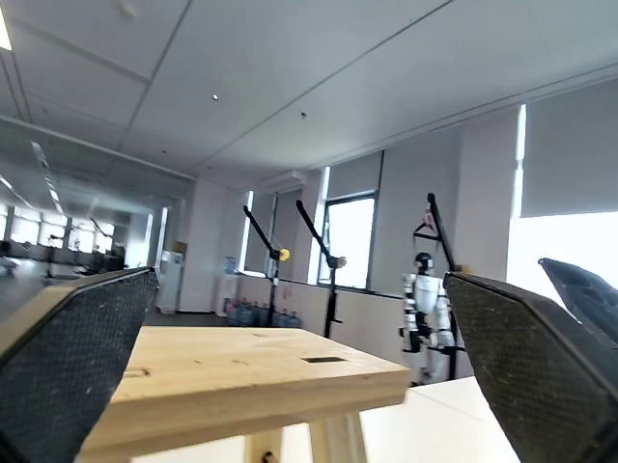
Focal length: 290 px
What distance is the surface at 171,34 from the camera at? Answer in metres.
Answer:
Around 2.104 metres
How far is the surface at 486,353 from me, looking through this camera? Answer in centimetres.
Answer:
Around 7.8 centimetres
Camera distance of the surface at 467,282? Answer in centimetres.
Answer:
Around 8.7 centimetres
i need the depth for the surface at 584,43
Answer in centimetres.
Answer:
Around 163.3 centimetres
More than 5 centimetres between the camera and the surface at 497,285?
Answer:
Yes
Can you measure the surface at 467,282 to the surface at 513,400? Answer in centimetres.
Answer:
Around 3.2 centimetres
